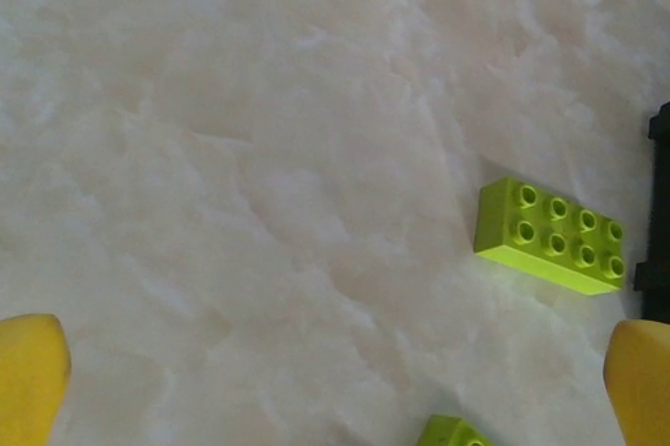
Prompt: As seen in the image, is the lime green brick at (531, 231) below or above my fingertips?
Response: Above

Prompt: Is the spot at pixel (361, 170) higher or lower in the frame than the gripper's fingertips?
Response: Higher

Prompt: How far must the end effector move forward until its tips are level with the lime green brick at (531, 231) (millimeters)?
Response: 113 millimeters

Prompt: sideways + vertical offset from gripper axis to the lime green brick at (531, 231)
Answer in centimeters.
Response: Right by 7.9 centimeters and down by 5.5 centimeters

